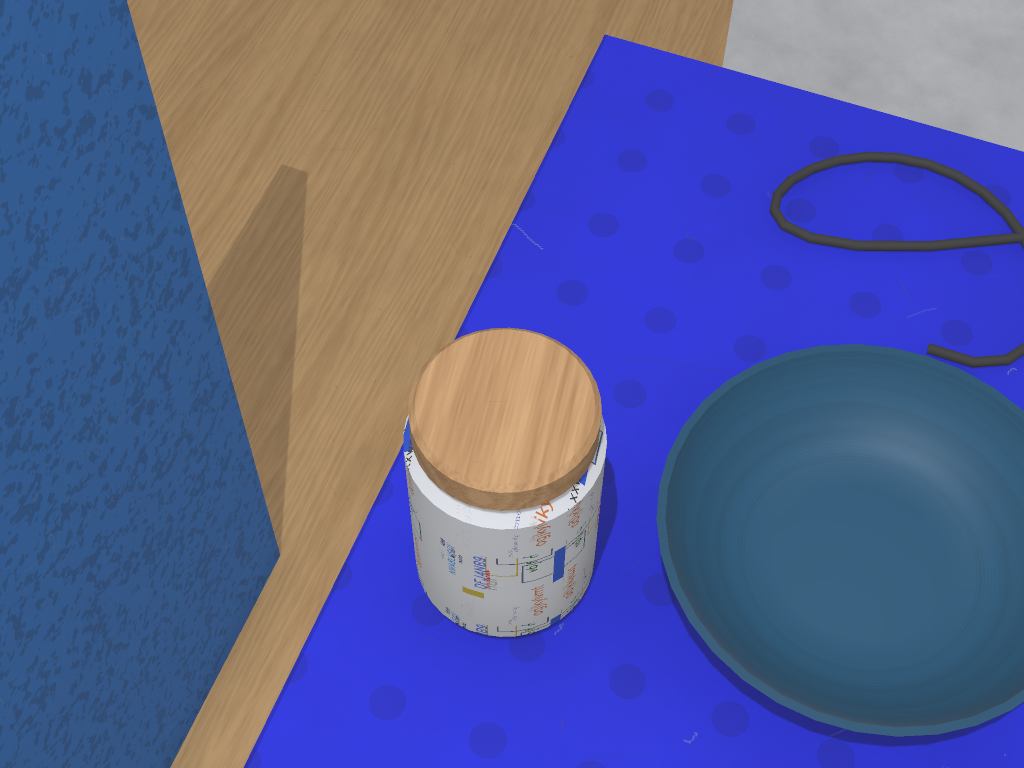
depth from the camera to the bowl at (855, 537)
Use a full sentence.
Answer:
The range from the camera to the bowl at (855, 537) is 54.8 centimeters.
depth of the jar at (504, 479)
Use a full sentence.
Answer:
The range from the camera to the jar at (504, 479) is 44.4 centimeters.
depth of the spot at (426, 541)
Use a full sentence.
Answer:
The range from the camera to the spot at (426, 541) is 49.2 centimeters.
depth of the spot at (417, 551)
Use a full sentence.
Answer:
The range from the camera to the spot at (417, 551) is 51.6 centimeters.
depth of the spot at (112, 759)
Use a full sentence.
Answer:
The range from the camera to the spot at (112, 759) is 113.1 centimeters.
